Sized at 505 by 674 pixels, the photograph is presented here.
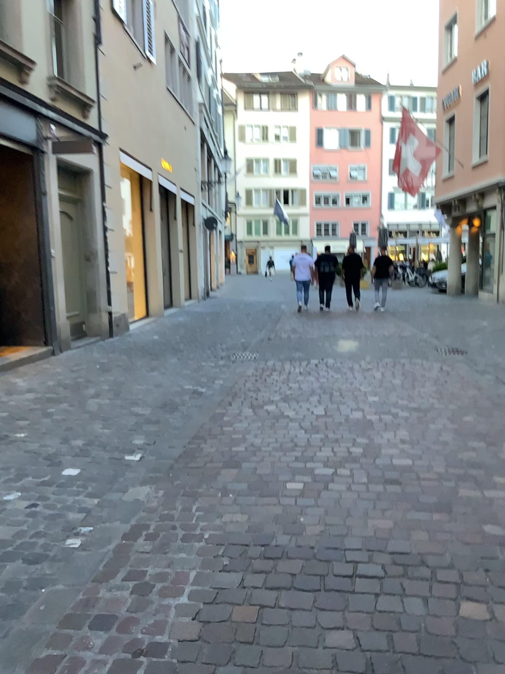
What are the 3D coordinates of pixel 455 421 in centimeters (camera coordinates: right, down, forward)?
(157, 71, 434)

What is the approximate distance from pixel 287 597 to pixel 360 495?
1.03 metres

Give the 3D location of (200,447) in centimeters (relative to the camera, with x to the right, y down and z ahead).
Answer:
(-36, 83, 395)

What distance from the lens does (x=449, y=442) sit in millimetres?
3844

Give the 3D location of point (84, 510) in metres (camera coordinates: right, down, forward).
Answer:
(-0.88, 0.95, 2.96)

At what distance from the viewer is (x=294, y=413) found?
4.73 meters

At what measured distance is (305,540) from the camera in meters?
2.54

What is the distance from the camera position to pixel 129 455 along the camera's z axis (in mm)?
3807

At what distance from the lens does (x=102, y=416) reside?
472cm

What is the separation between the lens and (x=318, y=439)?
401 centimetres

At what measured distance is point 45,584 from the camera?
7.46 feet

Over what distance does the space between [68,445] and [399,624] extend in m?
2.75

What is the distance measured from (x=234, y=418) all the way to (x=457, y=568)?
8.50ft

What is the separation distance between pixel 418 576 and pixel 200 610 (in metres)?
0.86

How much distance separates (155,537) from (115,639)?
731mm

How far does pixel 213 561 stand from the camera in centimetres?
239

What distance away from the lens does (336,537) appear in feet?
8.36
